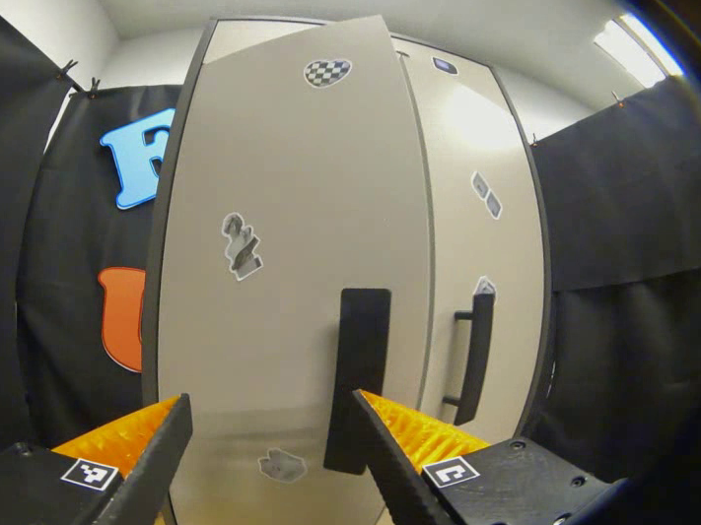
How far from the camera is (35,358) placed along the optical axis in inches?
18.09

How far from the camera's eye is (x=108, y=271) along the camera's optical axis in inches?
23.96

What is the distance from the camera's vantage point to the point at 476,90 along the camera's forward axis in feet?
1.436

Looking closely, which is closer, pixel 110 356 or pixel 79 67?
pixel 110 356

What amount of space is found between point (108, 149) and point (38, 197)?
26.3cm

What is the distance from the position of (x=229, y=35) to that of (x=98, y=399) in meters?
0.935

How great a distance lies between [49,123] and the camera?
19.19 inches

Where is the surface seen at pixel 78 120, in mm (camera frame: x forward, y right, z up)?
(583, -777, 503)

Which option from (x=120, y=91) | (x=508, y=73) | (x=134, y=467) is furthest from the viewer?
(x=508, y=73)

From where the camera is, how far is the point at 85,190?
59.7 cm

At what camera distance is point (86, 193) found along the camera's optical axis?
1.961 ft

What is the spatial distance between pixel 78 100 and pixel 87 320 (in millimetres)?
791

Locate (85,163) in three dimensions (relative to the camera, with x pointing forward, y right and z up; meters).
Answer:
(0.600, -0.712, 0.326)

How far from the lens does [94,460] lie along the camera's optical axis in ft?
0.180

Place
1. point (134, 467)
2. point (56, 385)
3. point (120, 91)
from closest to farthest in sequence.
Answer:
point (134, 467)
point (56, 385)
point (120, 91)

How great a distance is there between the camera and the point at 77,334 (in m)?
0.532

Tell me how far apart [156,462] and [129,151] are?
0.912 meters

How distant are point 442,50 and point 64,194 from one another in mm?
967

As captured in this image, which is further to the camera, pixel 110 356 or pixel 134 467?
pixel 110 356

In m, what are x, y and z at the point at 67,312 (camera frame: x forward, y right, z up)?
(0.526, -0.674, -0.146)

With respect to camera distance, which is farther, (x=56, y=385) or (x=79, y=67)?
(x=79, y=67)

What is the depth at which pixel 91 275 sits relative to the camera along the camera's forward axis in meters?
0.582

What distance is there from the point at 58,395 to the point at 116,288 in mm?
395
